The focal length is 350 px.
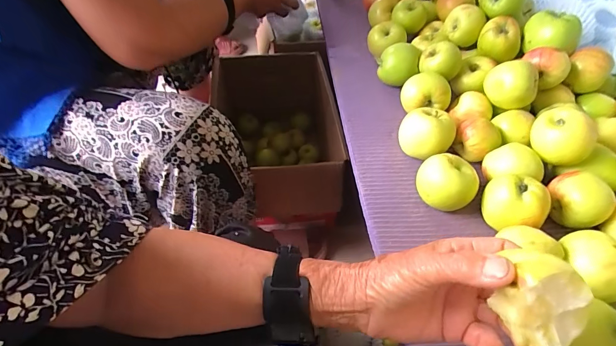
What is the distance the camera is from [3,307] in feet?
0.637

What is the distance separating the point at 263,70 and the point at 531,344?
0.895 meters

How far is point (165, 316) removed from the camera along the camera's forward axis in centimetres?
27.1

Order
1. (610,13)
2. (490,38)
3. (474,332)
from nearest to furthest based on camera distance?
(474,332)
(490,38)
(610,13)

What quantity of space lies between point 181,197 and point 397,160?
0.293 metres

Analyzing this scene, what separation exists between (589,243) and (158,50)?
549 mm

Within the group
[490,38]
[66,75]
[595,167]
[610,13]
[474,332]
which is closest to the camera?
[474,332]

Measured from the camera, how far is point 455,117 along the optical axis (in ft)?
1.581

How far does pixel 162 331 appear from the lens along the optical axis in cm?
28.6

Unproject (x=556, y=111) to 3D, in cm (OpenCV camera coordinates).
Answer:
(29.0, -7.2, 40.7)

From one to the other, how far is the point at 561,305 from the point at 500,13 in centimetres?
49.2

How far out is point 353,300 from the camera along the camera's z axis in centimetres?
25.1

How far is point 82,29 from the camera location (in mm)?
455

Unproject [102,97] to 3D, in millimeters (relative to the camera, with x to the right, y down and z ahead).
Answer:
(-267, -98, 454)

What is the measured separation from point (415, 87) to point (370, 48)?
153mm

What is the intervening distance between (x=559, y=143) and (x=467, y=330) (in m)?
0.264

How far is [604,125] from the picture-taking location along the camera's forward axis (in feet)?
1.486

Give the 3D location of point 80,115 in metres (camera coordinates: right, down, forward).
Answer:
(-0.290, -0.074, 0.445)

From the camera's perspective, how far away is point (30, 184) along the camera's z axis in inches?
9.31

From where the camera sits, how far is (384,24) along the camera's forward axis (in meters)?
0.589

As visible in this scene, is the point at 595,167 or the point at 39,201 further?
the point at 595,167

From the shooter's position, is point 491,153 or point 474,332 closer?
point 474,332

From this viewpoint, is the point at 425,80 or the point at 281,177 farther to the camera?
the point at 281,177
